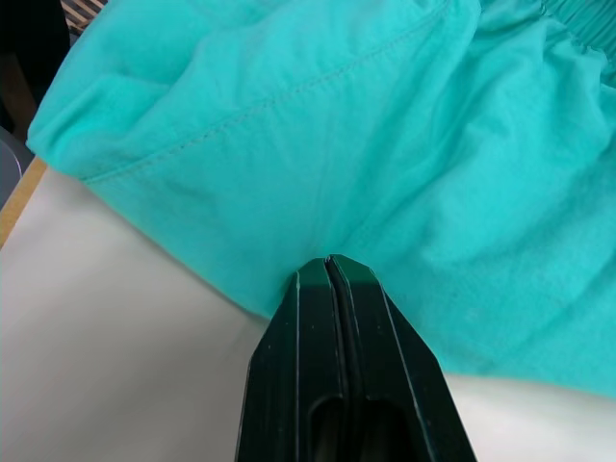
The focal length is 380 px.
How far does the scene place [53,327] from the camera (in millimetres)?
85

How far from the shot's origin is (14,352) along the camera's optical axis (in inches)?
3.23

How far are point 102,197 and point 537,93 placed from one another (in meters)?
0.121

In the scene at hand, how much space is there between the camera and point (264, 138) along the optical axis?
0.088m

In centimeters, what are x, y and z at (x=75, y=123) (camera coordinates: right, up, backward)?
(-5.0, 2.2, -8.0)

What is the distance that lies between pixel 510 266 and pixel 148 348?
8.8cm

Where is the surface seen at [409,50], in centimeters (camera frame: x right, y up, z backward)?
(2.8, 4.8, -10.2)

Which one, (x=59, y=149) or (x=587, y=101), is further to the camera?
(x=587, y=101)

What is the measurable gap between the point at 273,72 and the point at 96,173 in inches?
1.77

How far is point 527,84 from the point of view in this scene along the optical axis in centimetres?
11.0

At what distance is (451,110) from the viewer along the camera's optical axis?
10.8 cm

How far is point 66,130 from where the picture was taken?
3.13 inches

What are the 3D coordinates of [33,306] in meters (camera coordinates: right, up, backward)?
(-0.063, -0.018, -0.086)

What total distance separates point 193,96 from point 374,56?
48 mm

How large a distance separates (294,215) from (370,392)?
47 millimetres

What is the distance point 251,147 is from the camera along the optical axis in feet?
0.288

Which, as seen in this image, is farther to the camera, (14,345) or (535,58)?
(535,58)

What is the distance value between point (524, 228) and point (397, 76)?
0.171 feet

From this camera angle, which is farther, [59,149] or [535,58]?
[535,58]

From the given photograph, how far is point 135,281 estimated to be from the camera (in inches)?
3.45

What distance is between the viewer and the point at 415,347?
64 mm
